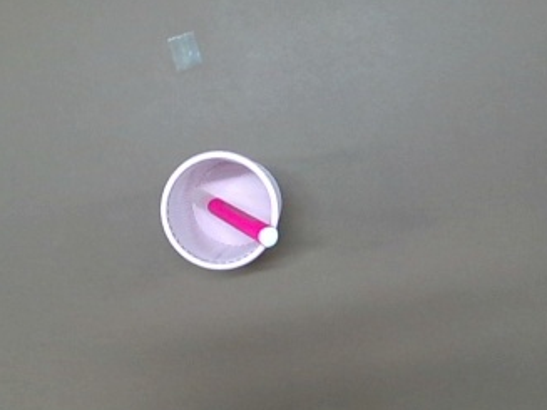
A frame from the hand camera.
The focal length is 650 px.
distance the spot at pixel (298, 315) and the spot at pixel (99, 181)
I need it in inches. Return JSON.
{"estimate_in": 9}
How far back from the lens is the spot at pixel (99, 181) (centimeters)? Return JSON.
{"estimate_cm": 60}
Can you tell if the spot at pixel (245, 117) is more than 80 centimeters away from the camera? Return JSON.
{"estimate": false}
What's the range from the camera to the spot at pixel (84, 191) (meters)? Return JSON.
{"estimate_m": 0.60}
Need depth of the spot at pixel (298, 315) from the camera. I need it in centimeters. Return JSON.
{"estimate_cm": 59}
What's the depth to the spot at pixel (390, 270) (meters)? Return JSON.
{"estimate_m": 0.58}
